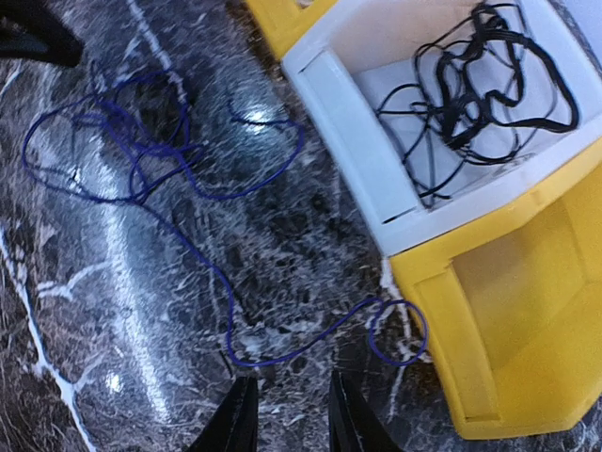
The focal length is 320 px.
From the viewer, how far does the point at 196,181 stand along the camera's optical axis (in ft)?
0.589

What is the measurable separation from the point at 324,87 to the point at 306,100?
13 millimetres

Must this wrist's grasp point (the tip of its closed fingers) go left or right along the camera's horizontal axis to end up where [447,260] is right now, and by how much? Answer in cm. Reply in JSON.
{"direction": "right", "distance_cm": 6.7}

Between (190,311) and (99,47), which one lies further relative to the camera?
(99,47)

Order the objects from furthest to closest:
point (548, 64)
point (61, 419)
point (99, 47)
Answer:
point (99, 47) → point (61, 419) → point (548, 64)

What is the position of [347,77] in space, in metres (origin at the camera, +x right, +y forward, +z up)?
(0.027, 0.145, 0.073)

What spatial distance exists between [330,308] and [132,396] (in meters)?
0.132

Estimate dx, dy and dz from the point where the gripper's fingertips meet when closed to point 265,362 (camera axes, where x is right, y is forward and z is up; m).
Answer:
(-0.015, 0.074, -0.023)

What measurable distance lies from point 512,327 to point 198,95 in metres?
0.258

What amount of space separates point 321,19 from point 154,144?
4.74 inches

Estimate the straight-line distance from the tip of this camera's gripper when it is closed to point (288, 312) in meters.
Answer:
0.079

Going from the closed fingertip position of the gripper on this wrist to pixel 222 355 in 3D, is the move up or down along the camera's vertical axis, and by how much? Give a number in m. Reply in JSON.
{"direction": "down", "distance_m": 0.020}

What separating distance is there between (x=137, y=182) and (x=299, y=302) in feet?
0.389

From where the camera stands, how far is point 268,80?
192 mm

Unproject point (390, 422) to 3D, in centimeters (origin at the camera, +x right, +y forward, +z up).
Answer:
(6.0, 16.6, -12.0)

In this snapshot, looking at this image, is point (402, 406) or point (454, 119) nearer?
point (402, 406)

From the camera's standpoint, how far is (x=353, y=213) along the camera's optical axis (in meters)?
0.182

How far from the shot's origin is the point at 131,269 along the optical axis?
0.558 ft

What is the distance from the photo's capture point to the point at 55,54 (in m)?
0.099

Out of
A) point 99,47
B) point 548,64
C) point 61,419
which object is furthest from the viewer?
point 99,47

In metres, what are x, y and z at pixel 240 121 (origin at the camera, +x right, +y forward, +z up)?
(-0.031, 0.186, 0.063)

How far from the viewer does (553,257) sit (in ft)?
0.605

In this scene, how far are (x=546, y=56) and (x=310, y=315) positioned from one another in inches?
8.17

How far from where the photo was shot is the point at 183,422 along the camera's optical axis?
159 mm

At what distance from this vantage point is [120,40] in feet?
0.628

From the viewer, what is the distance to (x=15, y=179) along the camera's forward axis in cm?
17.2
